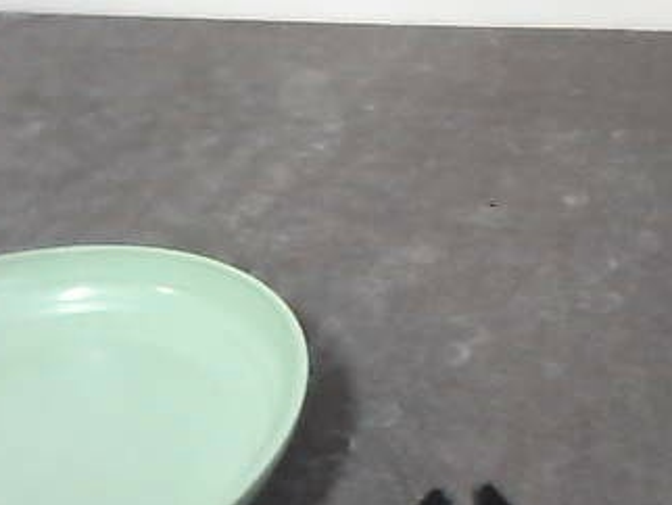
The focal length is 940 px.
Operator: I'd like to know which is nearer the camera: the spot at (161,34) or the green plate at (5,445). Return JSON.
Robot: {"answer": "green plate at (5,445)"}
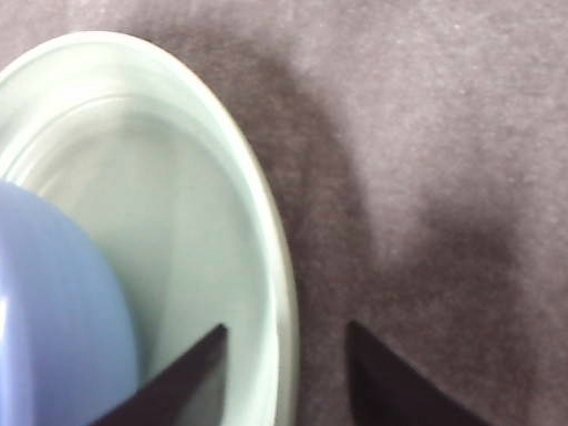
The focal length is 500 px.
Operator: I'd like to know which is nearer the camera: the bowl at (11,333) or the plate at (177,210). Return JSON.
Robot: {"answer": "bowl"}
